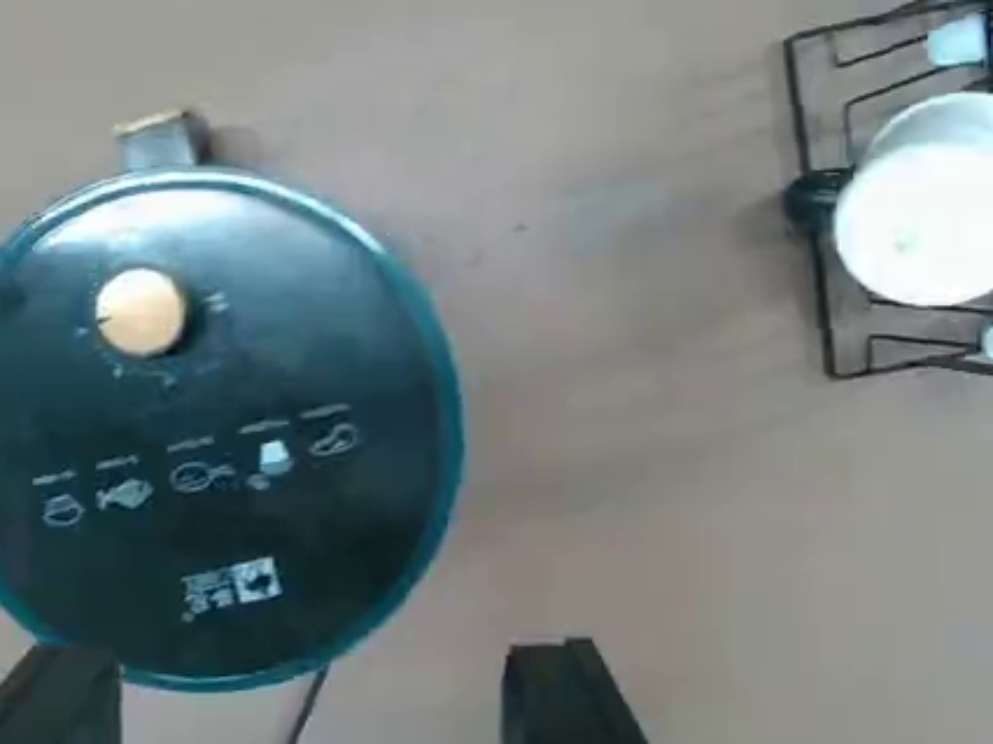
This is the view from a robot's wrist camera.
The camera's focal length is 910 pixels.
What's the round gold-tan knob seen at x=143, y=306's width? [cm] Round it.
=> roughly 3 cm
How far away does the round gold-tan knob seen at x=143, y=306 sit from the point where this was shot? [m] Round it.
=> It's about 0.33 m away.
